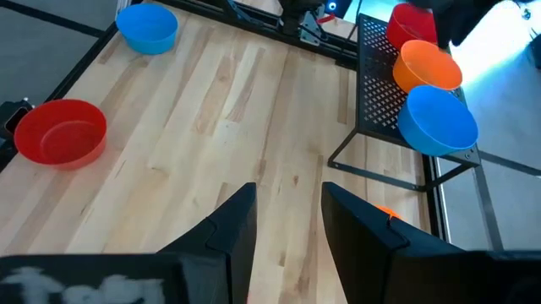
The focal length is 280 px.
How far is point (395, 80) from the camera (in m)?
0.503
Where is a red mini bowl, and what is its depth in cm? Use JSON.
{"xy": [61, 130], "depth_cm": 45.2}
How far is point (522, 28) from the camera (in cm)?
310.8
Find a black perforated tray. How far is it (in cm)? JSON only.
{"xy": [382, 96], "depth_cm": 47.7}
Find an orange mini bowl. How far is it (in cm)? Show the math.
Pixel: (425, 66)
Endpoints: (394, 67), (456, 63)
Apparent size = √((456 − 394)² + (67 − 63)²) = 62 px
Real size ≈ 11.4 cm
Distance = focal length × real size ÷ apparent size = 280 × 11.4 ÷ 62 = 51.5 cm
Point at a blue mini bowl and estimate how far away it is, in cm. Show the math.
Pixel: (438, 129)
Endpoints: (403, 106), (475, 142)
Apparent size = √((475 − 403)² + (142 − 106)²) = 80 px
Real size ≈ 11.8 cm
Distance = focal length × real size ÷ apparent size = 280 × 11.8 ÷ 80 = 41.3 cm
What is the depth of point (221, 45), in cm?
64.5
